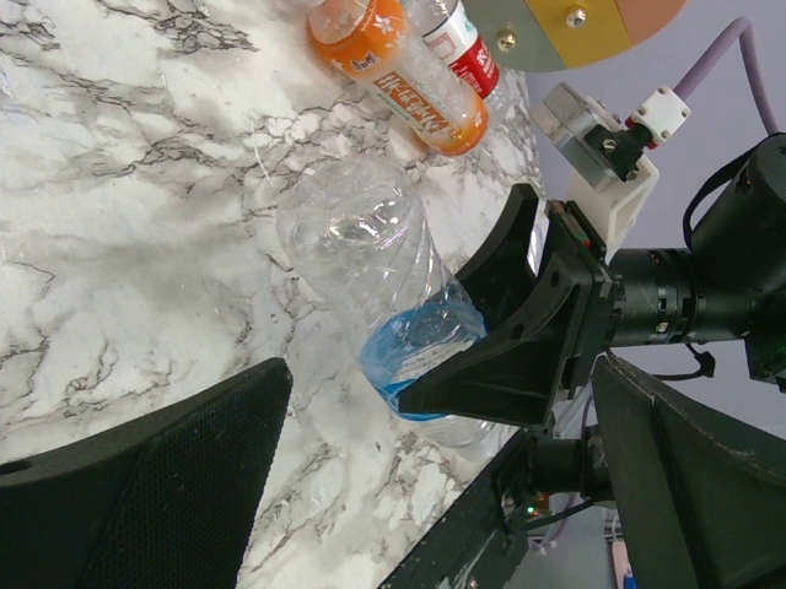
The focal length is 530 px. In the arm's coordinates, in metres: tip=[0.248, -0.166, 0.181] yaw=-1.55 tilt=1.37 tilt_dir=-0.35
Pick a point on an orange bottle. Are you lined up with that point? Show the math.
Orange bottle: at (367, 43)
Where the gripper would land, going straight down: (95, 397)
Offset right in the image ≈ 0.106 m
Offset up in the image ≈ 0.246 m
Image right, in the arm's axes = (cos(yaw), sin(yaw)) = (cos(-1.55), sin(-1.55)) = (0.021, -1.000)
Image up, in the arm's axes = (-sin(yaw), cos(yaw)) = (1.000, 0.021)
Move = offset right × image right + offset up × image up = 0.106 × (0.021, -1.000) + 0.246 × (1.000, 0.021) = (0.248, -0.101) m
Goal = tip + move = (0.248, -0.166) + (0.248, -0.101) = (0.496, -0.267) m
Length of the move = √(0.248² + (-0.101)²) = 0.268 m
Lined up (within 0.02 m)? 0.268 ≥ 0.02, so no
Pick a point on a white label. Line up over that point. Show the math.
White label: at (451, 39)
Where the gripper would land, going straight down: (95, 397)
Offset right in the image ≈ 0.215 m
Offset up in the image ≈ 0.334 m
Image right, in the arm's axes = (cos(yaw), sin(yaw)) = (cos(-1.55), sin(-1.55)) = (0.021, -1.000)
Image up, in the arm's axes = (-sin(yaw), cos(yaw)) = (1.000, 0.021)
Move = offset right × image right + offset up × image up = 0.215 × (0.021, -1.000) + 0.334 × (1.000, 0.021) = (0.339, -0.208) m
Goal = tip + move = (0.248, -0.166) + (0.339, -0.208) = (0.587, -0.374) m
Length of the move = √(0.339² + (-0.208)²) = 0.398 m
Already lined up (within 0.02 m)? 0.398 ≥ 0.02, so no
